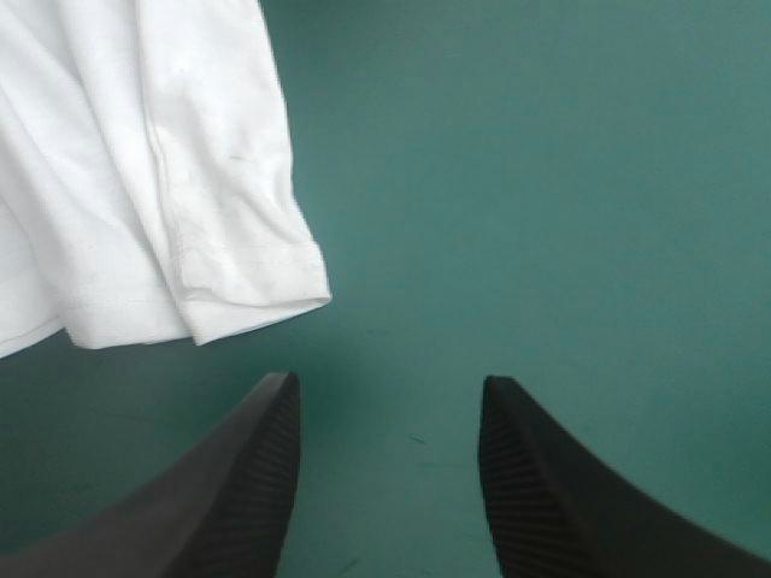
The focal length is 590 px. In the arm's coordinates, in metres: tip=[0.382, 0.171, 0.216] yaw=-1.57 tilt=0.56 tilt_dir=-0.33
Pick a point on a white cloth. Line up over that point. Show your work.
White cloth: at (146, 151)
Going straight down, the gripper lands at: (323, 386)
Error right in the picture ≈ -0.074 m
Error up in the picture ≈ 0.090 m
Picture right, in the arm's axes = (cos(yaw), sin(yaw)) = (cos(-1.57), sin(-1.57)) = (0.001, -1.000)
Picture up, in the arm's axes = (-sin(yaw), cos(yaw)) = (1.000, 0.001)
Move = error right × picture right + error up × picture up = -0.074 × (0.001, -1.000) + 0.090 × (1.000, 0.001) = (0.090, 0.074) m
New position = tip + move = (0.382, 0.171) + (0.090, 0.074) = (0.472, 0.245) m
Length of the move = √(0.090² + 0.074²) = 0.117 m
Already lined up (within 0.02 m)? 0.117 ≥ 0.02, so no
